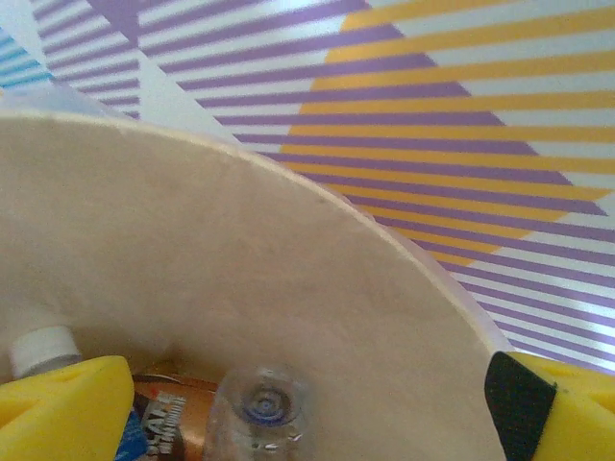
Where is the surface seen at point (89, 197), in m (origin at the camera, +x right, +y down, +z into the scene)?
(-0.069, -0.011, 0.121)

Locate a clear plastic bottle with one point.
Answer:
(259, 408)

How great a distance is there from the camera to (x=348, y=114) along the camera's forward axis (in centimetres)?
13.4

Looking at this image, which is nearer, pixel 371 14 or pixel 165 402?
pixel 371 14

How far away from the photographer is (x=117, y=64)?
7.91 inches

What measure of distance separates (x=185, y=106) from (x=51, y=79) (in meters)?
0.15

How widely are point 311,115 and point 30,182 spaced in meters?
0.10

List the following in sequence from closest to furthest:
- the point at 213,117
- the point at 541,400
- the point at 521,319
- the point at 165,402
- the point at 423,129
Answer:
the point at 541,400, the point at 423,129, the point at 521,319, the point at 213,117, the point at 165,402

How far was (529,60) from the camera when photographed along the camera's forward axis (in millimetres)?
93

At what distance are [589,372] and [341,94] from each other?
104 millimetres

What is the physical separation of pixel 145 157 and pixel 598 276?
142 millimetres

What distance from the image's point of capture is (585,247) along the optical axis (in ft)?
0.37

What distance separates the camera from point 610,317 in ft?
0.40

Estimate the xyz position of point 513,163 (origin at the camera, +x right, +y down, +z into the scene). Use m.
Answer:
(0.062, -0.020, 0.111)

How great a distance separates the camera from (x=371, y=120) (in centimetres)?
13.0

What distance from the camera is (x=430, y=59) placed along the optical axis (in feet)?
0.35

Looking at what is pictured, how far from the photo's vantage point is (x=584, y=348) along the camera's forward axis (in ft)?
0.44

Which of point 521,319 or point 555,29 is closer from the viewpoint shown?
point 555,29
